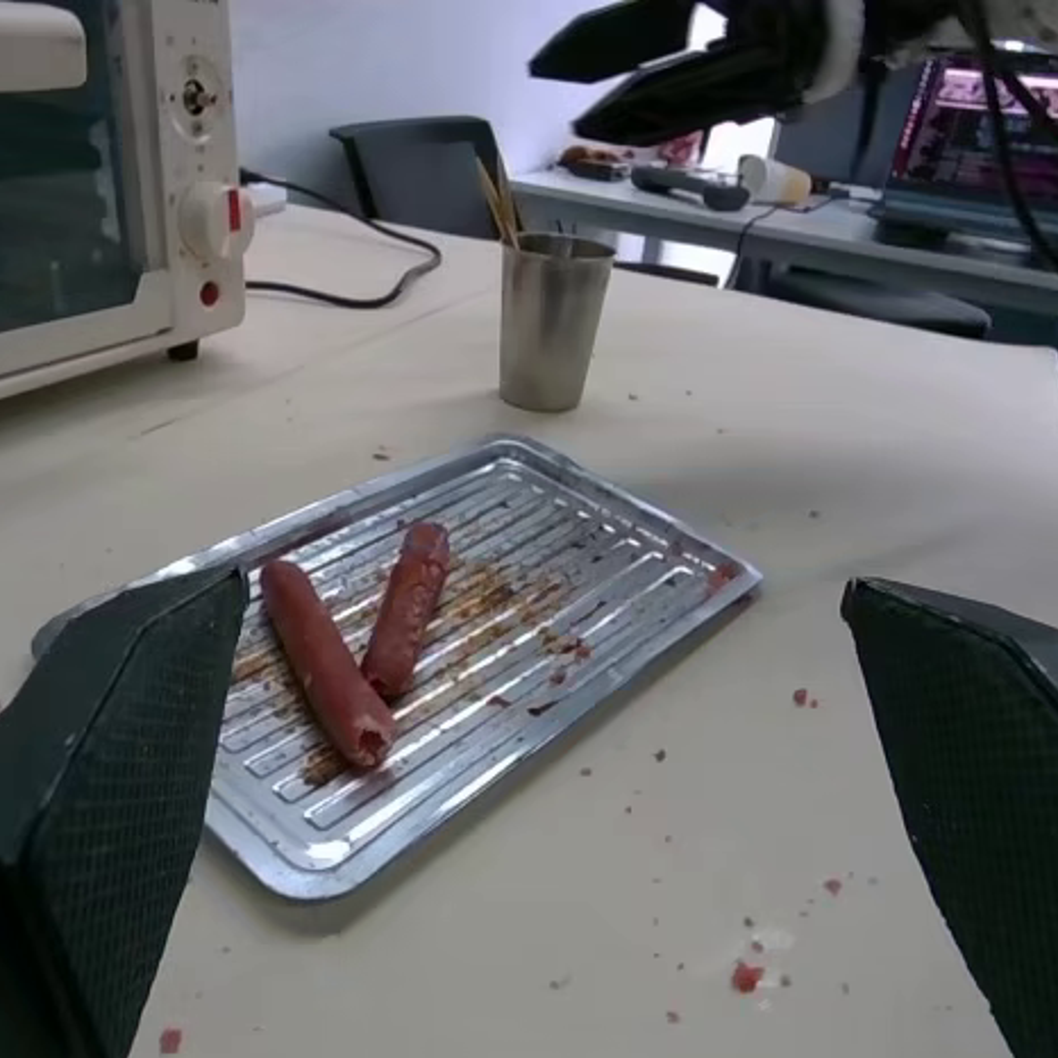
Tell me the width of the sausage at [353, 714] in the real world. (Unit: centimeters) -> 1.6
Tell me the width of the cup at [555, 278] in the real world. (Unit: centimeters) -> 5.3
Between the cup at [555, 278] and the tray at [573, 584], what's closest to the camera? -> tray
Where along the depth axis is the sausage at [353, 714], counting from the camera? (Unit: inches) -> 9.7
